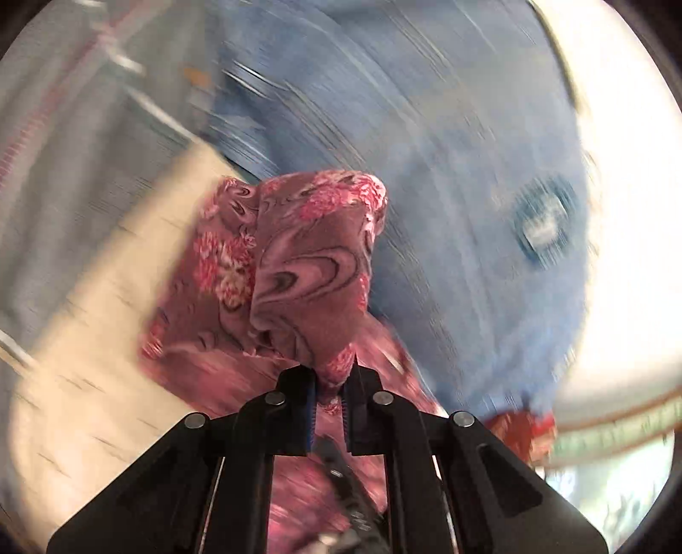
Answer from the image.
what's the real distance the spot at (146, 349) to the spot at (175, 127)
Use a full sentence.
From the spot at (146, 349) to the spot at (175, 127) it is 14cm.
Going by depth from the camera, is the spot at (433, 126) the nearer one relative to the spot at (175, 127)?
no
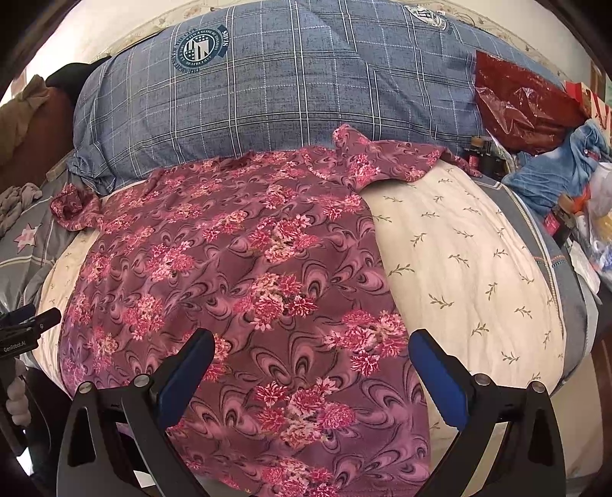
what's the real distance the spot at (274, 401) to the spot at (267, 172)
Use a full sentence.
From the spot at (274, 401) to the spot at (267, 172) it is 35cm.
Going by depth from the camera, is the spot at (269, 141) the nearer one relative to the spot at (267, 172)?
no
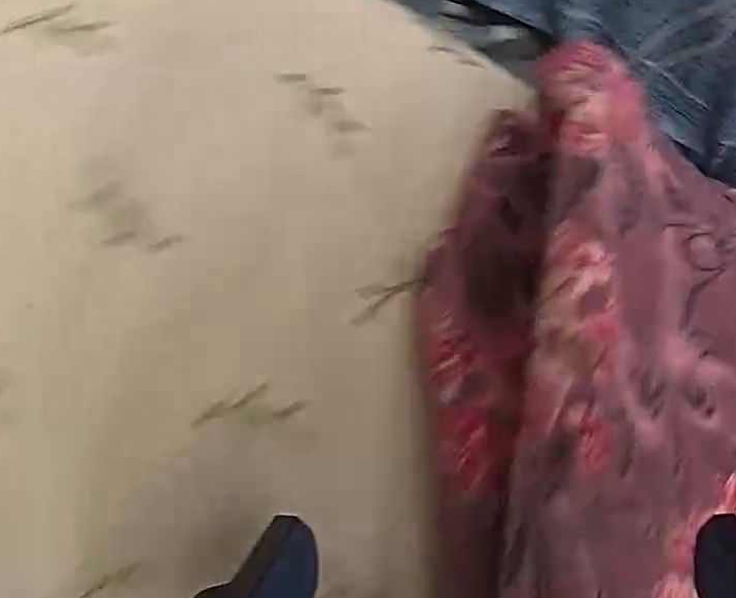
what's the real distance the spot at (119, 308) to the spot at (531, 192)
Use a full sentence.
From the spot at (119, 308) to the spot at (531, 192) it is 11cm.
